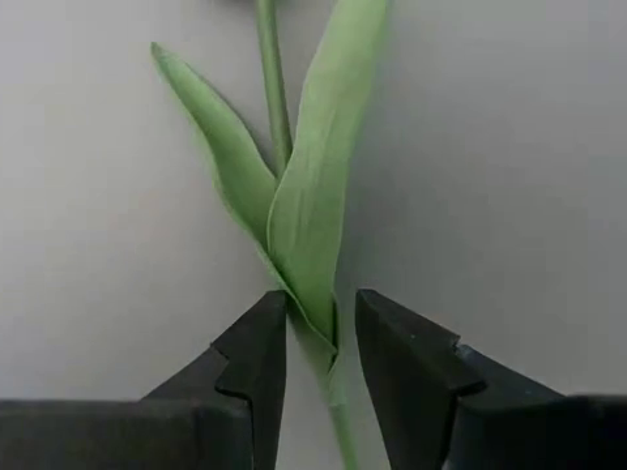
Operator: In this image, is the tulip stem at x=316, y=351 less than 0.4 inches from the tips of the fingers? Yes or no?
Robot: no
